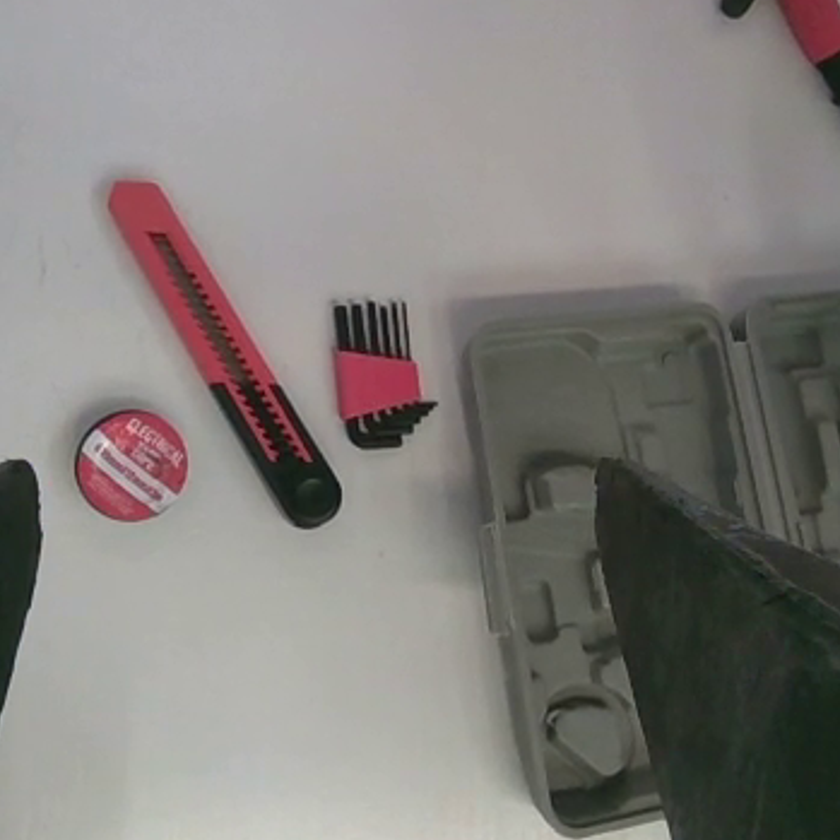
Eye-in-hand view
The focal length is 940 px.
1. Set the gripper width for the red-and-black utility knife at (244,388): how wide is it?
2.4cm
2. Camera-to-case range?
41.9cm
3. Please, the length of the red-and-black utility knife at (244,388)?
16.0cm
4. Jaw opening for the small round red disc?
4.1cm
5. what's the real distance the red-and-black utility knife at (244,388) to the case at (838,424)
26.8cm
